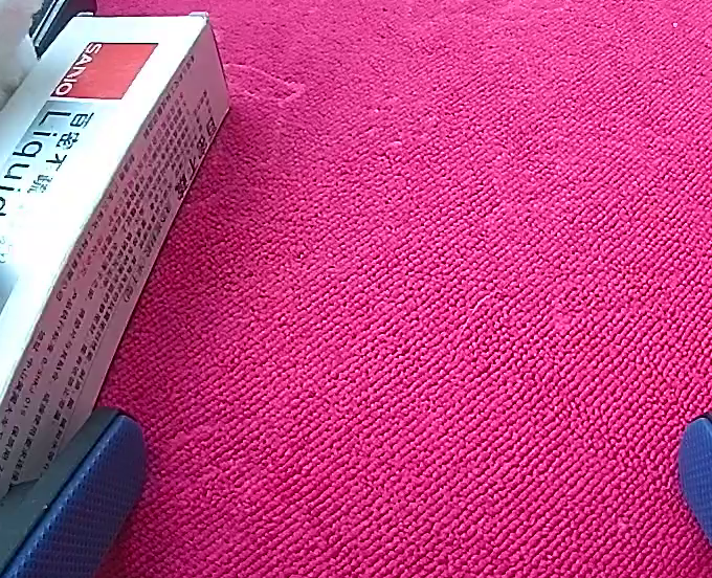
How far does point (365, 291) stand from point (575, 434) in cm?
5.2

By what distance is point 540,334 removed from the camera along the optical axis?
12.8 cm

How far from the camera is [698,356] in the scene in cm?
12.2

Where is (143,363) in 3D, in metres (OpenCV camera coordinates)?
(-0.045, 0.016, 0.131)

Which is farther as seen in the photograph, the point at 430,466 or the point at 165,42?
the point at 165,42

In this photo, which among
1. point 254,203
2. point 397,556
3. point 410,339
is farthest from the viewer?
point 254,203

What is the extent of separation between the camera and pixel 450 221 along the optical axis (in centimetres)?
14.4

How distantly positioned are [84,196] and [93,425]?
4.4cm

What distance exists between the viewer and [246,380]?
12.8 cm

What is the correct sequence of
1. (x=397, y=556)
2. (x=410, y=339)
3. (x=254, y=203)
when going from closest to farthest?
(x=397, y=556)
(x=410, y=339)
(x=254, y=203)

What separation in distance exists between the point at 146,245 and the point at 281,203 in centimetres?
3.3

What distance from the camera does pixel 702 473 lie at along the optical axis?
9.9cm

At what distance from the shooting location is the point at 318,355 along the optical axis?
0.425 ft

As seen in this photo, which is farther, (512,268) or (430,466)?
(512,268)

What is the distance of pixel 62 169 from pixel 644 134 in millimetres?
142

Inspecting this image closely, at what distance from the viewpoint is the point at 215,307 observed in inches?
5.38

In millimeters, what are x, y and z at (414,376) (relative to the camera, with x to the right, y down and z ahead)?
(11, 17, 126)

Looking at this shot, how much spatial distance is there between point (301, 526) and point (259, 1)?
16.1 cm

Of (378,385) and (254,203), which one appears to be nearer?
(378,385)

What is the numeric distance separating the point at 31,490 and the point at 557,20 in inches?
7.37

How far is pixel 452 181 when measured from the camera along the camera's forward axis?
0.15 meters

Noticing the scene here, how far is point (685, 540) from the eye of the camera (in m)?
0.10

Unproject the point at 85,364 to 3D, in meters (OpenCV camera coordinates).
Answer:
(-0.054, 0.016, 0.120)
